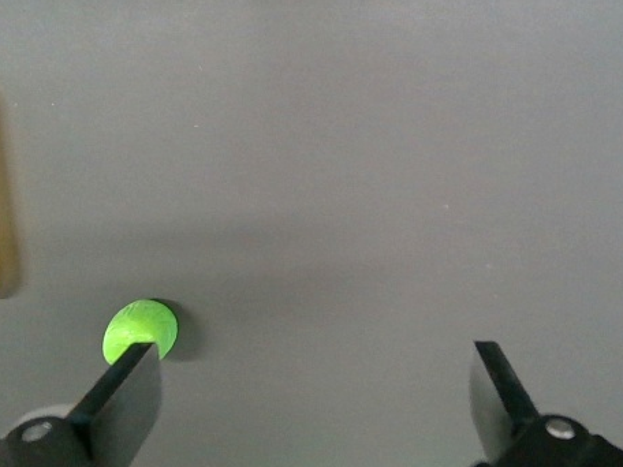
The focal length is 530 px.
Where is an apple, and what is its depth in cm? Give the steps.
Position in the image: (138, 328)
Opposite edges: (103, 333), (178, 327)
Size in pixels = sqrt((178 - 103)^2 + (333 - 327)^2) = 75 px
Actual size: about 8.2 cm
Depth = focal length * actual size / size in pixels = 530 * 8.2 / 75 = 57.9 cm
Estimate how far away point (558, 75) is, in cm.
56.3
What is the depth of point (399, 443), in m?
0.66
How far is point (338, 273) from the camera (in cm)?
61.6
